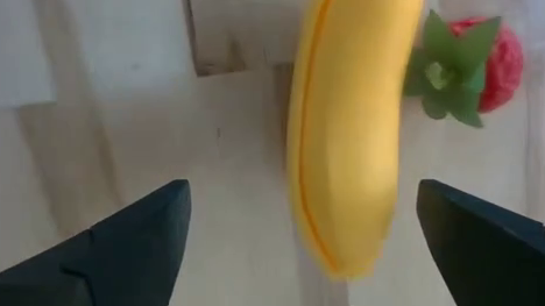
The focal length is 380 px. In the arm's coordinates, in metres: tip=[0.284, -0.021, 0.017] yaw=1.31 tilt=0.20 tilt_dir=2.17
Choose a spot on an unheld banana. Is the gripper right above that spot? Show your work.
Unheld banana: at (356, 108)
Spot straight below the gripper: (316, 198)
Gap right in the picture ≈ 0.008 m
Gap up in the picture ≈ 0.027 m
Picture right, in the arm's axes = (cos(yaw), sin(yaw)) = (cos(1.31), sin(1.31)) = (0.258, 0.966)
Picture up, in the arm's axes = (-sin(yaw), cos(yaw)) = (-0.966, 0.258)
Move = gap right · picture right + gap up · picture up = 0.008 · (0.258, 0.966) + 0.027 · (-0.966, 0.258) = (-0.024, 0.015) m
Goal = tip + move = (0.284, -0.021) + (-0.024, 0.015) = (0.260, -0.006) m
Distance to move = √((-0.024)² + 0.015²) = 0.028 m
Lined up (within 0.02 m)? 0.028 ≥ 0.02, so no
